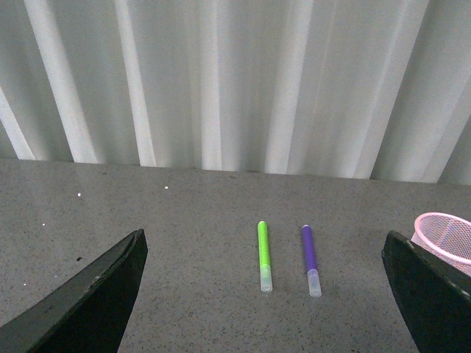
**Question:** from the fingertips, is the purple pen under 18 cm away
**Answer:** No

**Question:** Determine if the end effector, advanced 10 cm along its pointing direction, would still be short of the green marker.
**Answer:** Yes

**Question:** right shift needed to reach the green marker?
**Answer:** Yes

